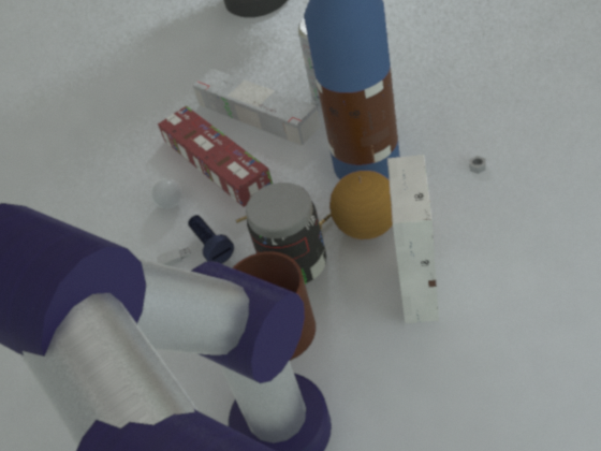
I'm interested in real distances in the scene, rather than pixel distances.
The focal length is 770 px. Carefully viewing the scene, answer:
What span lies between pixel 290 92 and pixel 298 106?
0.09 m

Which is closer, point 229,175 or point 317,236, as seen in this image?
point 317,236

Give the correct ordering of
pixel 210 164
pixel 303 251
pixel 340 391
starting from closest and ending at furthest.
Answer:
1. pixel 340 391
2. pixel 303 251
3. pixel 210 164

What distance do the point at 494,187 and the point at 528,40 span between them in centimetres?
29.5

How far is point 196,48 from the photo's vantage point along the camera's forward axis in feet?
4.06

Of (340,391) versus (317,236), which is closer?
(340,391)

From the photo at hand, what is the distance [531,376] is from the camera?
2.507ft

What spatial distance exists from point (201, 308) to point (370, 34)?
0.41 m

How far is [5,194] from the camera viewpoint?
1.08 metres

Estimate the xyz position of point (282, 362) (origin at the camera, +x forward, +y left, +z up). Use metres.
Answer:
(0.624, 0.014, -0.112)

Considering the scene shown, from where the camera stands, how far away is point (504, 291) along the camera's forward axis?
834 millimetres

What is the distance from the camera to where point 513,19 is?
1.14m

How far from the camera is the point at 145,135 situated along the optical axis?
111.5 cm

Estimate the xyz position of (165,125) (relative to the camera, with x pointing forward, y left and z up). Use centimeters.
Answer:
(106.7, 18.8, 14.0)

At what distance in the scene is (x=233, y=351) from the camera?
1.914 feet

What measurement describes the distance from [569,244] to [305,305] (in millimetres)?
310

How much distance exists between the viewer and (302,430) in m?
0.73
